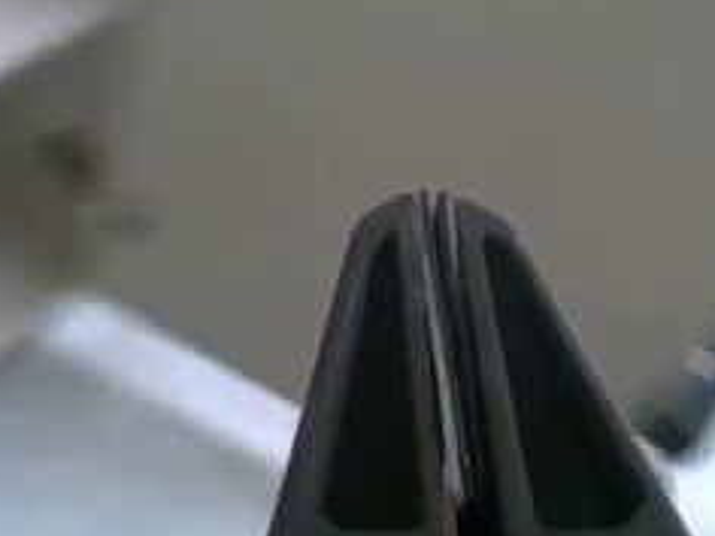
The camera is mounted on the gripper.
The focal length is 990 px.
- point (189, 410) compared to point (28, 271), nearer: point (28, 271)
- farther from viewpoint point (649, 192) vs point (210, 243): point (210, 243)
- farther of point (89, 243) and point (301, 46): point (89, 243)
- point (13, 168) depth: 0.719 meters
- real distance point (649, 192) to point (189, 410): 0.539 meters
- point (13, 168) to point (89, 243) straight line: 0.076 meters
